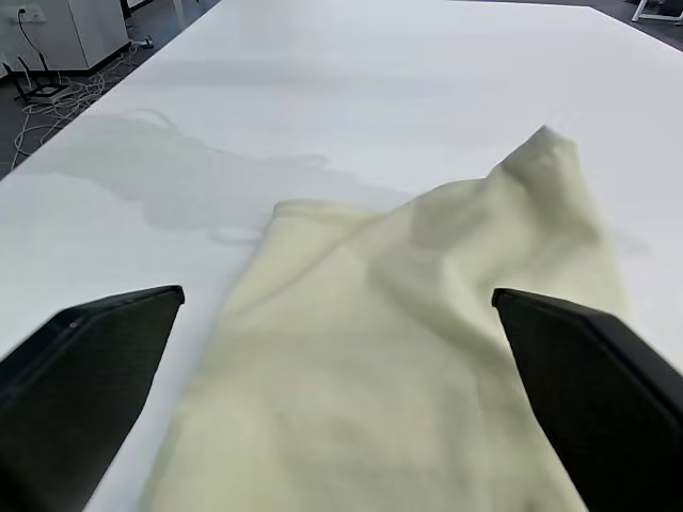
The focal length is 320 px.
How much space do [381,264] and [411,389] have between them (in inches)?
2.50

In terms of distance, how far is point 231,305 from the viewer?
0.479 ft

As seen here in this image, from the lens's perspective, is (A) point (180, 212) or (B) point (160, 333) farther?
(A) point (180, 212)

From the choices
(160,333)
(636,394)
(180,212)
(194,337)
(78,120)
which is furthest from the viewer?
(78,120)

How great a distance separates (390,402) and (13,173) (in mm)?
288

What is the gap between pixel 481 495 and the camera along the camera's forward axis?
99mm

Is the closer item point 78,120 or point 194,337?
point 194,337

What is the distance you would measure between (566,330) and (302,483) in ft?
0.288

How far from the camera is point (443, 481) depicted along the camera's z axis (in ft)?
0.333

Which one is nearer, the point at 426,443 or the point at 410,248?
the point at 426,443

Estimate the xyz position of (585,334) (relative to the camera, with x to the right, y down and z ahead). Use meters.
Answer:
(0.048, 0.012, 0.064)

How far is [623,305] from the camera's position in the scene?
0.495 ft

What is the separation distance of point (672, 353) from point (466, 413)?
0.330ft

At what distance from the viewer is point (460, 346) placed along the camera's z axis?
13.2cm

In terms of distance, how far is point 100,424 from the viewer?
2.58 inches

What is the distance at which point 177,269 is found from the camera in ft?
0.542

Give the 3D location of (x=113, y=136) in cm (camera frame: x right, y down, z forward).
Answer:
(-17.8, -10.8, 25.3)

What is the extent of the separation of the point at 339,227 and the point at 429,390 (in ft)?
0.330

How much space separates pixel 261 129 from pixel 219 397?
224 mm

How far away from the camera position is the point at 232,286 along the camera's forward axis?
0.156 meters

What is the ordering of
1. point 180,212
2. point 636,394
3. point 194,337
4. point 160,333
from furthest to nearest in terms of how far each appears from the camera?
point 180,212, point 194,337, point 160,333, point 636,394

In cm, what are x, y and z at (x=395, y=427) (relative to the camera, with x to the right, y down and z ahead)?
(1.9, 5.3, 11.2)

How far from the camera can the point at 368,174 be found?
0.229 metres
